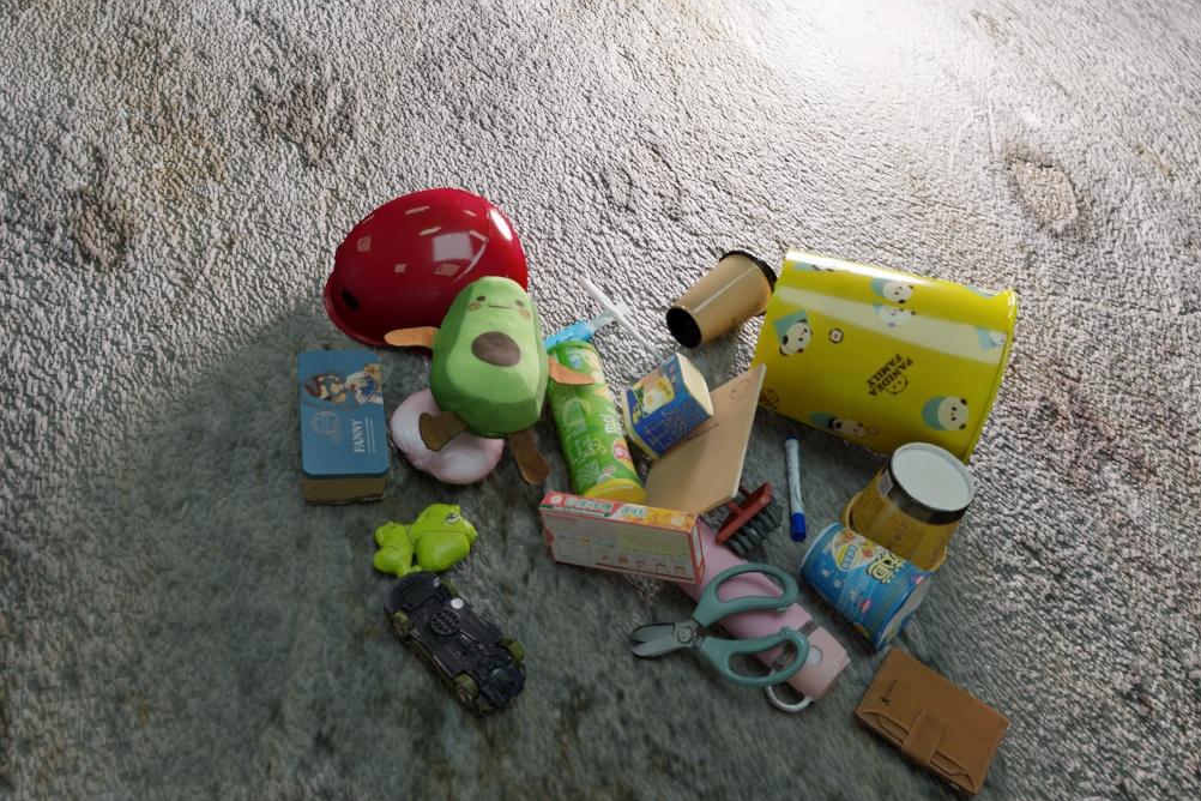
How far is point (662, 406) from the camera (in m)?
1.183
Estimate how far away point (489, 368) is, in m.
1.098
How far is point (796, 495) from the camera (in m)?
1.230
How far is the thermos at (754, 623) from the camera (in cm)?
108.1
